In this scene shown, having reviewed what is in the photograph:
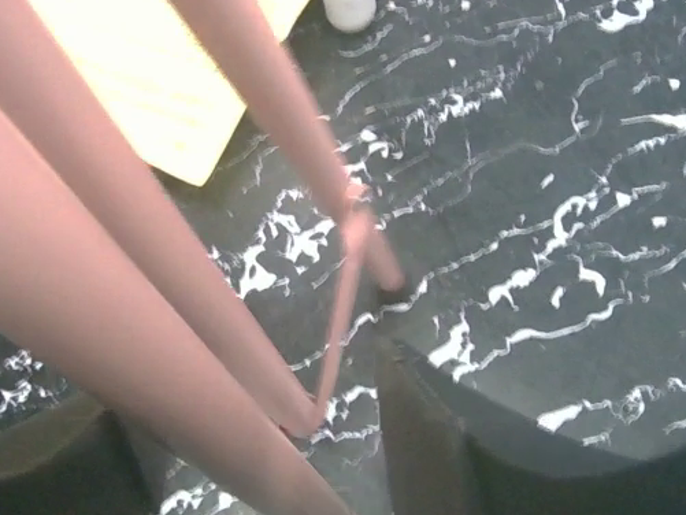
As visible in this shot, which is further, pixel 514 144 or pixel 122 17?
pixel 122 17

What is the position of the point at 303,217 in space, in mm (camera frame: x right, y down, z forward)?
(-25, -24, 357)

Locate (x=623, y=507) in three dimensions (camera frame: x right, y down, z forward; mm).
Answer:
(22, 19, 47)

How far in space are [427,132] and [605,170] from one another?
101 mm

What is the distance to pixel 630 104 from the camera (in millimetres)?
359

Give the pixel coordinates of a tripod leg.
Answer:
(48,210)

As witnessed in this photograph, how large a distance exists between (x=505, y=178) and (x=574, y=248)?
5.5 centimetres

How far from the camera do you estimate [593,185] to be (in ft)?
1.12

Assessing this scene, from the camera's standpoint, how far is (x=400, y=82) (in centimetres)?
38.9

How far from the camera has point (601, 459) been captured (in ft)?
0.24

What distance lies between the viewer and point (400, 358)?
126 mm

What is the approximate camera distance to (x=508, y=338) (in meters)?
0.31

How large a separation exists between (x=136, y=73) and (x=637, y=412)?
1.163 feet

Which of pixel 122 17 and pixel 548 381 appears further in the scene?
pixel 122 17

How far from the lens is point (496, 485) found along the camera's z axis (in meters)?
0.07

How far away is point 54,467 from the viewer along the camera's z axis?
6.6cm

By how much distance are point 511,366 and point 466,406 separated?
0.726ft
